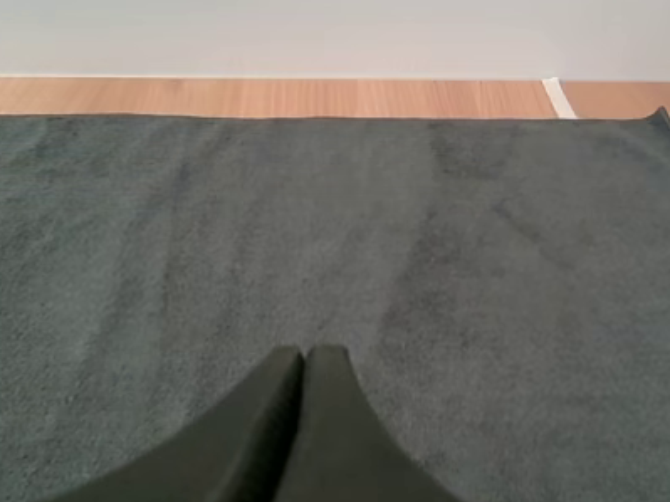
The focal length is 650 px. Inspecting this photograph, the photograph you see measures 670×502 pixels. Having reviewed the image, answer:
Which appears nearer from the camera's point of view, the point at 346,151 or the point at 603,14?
the point at 346,151

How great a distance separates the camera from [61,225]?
343mm

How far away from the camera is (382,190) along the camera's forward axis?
0.363 meters

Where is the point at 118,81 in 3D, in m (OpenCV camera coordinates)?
(-0.154, -0.122, 0.468)

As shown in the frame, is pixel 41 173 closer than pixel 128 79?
Yes

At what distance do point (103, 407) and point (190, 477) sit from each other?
0.207 m

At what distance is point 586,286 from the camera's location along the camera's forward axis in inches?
11.87

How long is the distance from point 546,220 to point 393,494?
297 millimetres

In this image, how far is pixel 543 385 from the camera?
0.261 metres

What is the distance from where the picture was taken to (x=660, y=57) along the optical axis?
17.71 inches

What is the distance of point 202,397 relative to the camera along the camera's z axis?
262mm

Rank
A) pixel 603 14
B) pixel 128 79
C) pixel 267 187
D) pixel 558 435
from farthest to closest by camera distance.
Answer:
1. pixel 128 79
2. pixel 603 14
3. pixel 267 187
4. pixel 558 435

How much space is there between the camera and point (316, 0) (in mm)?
431

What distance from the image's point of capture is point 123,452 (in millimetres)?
245

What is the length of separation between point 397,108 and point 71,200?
0.210m

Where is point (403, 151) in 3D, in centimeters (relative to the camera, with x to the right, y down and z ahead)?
(4.2, -6.1, 39.3)

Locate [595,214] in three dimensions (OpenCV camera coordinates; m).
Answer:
(0.141, -0.020, 0.343)

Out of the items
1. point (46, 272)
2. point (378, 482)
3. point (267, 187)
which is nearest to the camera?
point (378, 482)

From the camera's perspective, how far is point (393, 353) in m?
0.275

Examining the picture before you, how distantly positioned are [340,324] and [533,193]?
0.145 m

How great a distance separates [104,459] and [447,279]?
0.161m

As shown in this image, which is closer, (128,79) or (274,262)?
(274,262)

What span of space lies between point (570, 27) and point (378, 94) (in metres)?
0.144
